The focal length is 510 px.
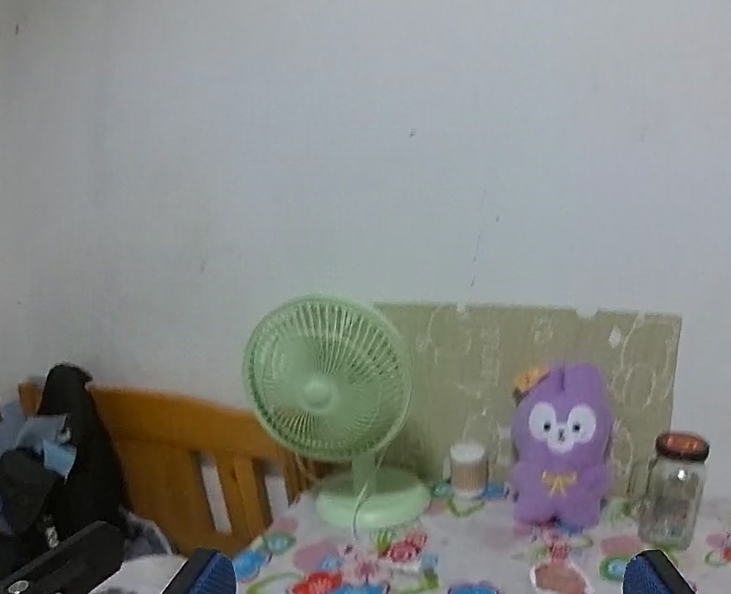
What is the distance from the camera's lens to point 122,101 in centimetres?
97.3

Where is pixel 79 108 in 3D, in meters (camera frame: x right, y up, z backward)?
(-0.683, 0.487, -1.033)

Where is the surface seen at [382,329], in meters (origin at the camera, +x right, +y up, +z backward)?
(0.020, -0.038, -0.591)

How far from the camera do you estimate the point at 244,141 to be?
85.8 centimetres

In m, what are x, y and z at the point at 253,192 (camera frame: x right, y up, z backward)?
(-0.193, 0.184, -0.860)

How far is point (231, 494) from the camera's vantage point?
3.045ft

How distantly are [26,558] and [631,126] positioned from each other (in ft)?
4.215

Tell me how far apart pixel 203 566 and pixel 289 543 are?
60.7 cm

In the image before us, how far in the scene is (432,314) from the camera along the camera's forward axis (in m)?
0.766

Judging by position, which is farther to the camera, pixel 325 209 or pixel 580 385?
pixel 325 209

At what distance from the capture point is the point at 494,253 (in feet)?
2.348

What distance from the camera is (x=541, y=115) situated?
666 mm

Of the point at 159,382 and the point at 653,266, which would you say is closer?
the point at 653,266

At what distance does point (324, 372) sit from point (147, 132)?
69.0cm

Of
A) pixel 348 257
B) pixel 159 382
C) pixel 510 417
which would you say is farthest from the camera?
pixel 159 382

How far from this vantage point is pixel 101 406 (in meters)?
1.043

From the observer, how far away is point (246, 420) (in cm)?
87.6

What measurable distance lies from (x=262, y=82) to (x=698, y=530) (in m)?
0.982

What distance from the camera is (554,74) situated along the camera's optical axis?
0.650 metres

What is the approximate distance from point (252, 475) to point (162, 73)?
0.824 m

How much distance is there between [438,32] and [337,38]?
0.546 ft

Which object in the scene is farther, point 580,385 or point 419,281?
point 419,281

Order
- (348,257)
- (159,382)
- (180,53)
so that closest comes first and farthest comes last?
(348,257) < (180,53) < (159,382)
